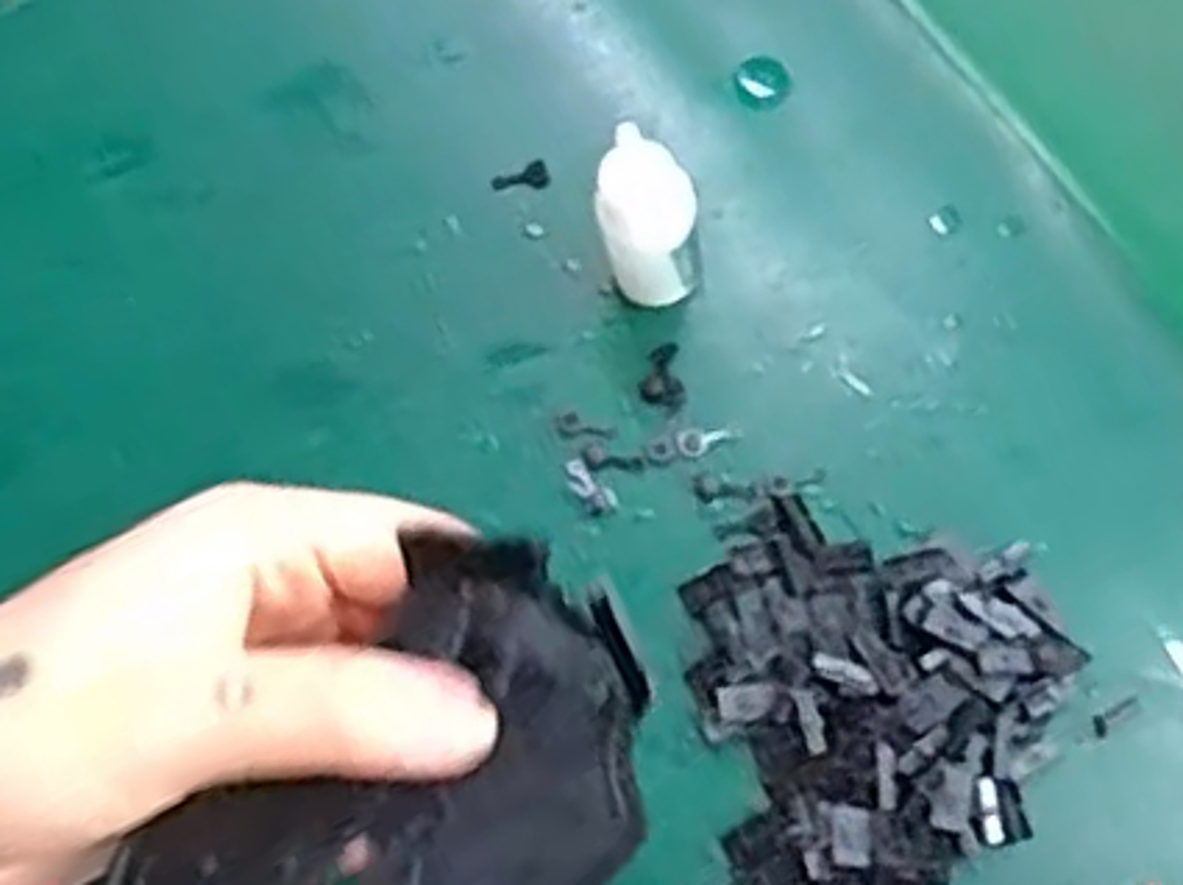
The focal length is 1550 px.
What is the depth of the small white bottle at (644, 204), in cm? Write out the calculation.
Edges: (637, 125), (637, 307)
Actual size ≈ 4.2 cm
Apparent size = 307 − 125 = 182 px
Distance from the camera = focal length × actual size ÷ apparent size = 1550 × 4.2 ÷ 182 = 35.8 cm
